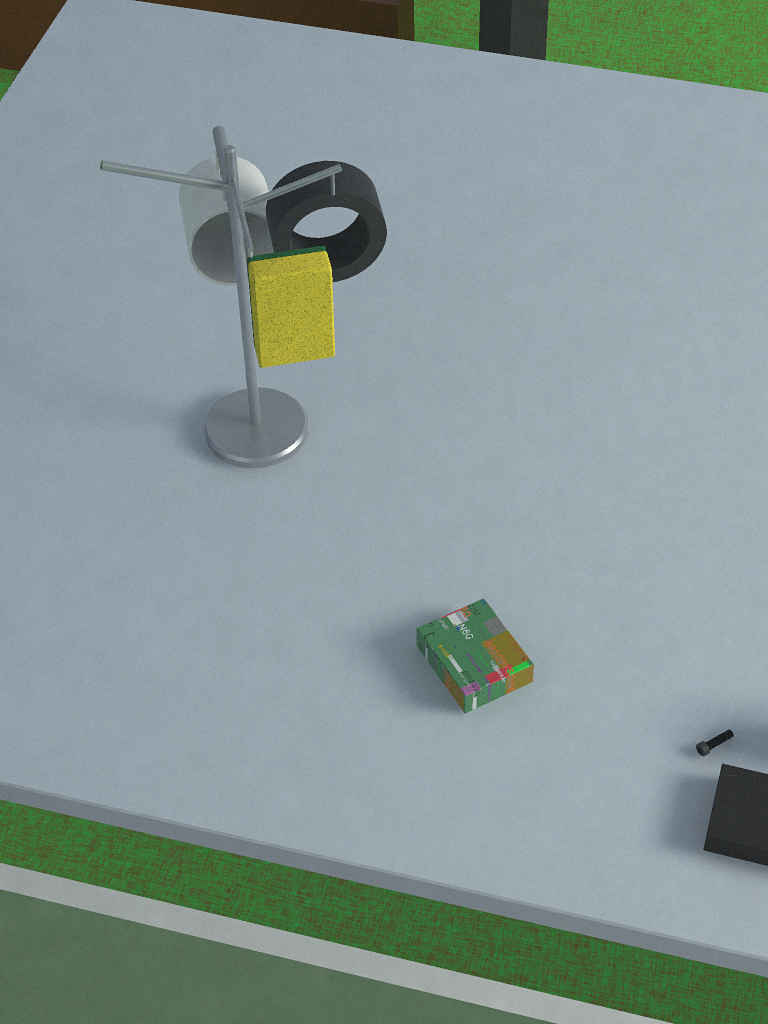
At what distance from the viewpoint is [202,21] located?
243.2 cm

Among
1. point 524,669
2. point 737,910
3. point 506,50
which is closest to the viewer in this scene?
point 737,910

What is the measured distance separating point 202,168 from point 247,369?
20.0 centimetres

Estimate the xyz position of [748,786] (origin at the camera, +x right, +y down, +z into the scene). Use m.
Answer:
(0.311, 0.234, 1.631)

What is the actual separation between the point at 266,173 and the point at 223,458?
461 millimetres

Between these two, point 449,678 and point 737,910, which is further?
point 449,678

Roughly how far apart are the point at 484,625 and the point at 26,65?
1.058 metres

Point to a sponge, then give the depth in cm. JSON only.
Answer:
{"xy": [292, 306], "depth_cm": 163.9}

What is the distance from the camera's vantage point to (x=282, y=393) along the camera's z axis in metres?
1.968

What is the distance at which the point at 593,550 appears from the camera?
183.9cm

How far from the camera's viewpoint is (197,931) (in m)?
1.334

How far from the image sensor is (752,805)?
63.73 inches

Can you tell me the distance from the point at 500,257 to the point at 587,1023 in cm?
104.8

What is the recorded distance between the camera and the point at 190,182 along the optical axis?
169.6 centimetres

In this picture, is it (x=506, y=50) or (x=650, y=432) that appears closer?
(x=650, y=432)

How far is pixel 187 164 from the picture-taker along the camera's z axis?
224.1 cm

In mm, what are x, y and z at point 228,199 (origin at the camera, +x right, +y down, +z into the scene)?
(-140, -282, 1722)

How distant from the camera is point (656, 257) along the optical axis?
2.119 meters
